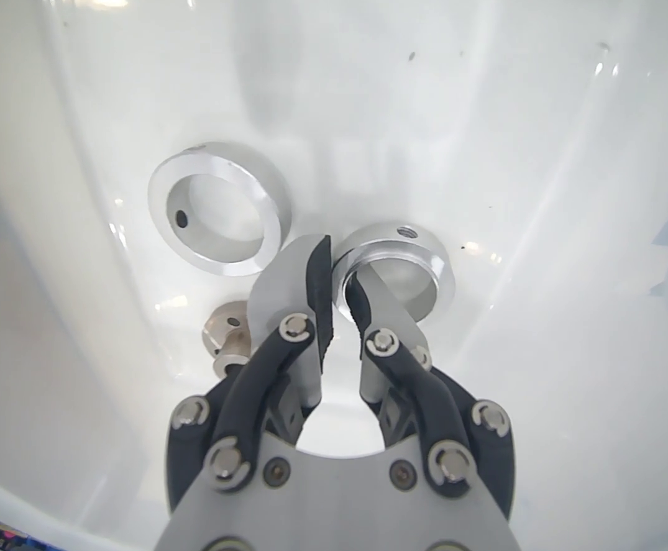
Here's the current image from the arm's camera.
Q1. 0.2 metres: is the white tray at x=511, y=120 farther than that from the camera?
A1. no

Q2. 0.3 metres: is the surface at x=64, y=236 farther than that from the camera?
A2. no

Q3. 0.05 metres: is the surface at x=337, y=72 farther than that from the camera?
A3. yes

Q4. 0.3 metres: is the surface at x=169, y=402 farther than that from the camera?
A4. no

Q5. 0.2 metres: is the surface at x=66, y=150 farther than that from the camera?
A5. no

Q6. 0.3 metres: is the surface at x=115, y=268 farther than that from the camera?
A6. no

